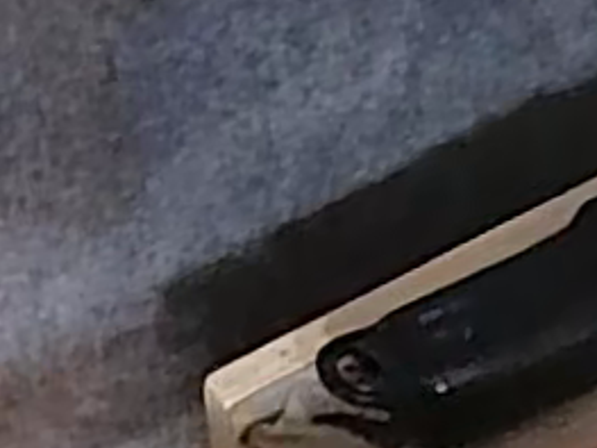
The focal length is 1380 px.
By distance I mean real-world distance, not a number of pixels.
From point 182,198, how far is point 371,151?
0.092 m

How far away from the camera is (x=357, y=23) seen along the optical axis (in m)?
0.530

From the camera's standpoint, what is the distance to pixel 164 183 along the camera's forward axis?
1.692 ft

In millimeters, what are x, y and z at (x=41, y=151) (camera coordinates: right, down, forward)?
(-87, -25, 476)

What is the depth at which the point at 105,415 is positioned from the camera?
0.568m

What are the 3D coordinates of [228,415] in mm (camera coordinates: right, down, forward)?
(-19, 51, 375)

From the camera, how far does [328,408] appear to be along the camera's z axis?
0.378m

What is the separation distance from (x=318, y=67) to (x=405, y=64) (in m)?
0.046

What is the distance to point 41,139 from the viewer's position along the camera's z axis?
47.3cm

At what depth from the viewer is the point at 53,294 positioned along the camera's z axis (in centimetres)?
51.6

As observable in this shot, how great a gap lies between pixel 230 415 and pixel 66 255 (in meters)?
0.155

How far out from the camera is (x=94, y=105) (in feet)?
1.564

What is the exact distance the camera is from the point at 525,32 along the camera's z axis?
1.952ft

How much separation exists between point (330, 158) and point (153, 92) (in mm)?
101

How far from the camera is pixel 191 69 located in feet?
1.616

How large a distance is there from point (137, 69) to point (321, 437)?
0.163 m

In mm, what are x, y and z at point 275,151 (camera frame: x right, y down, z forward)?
(-9, -28, 541)
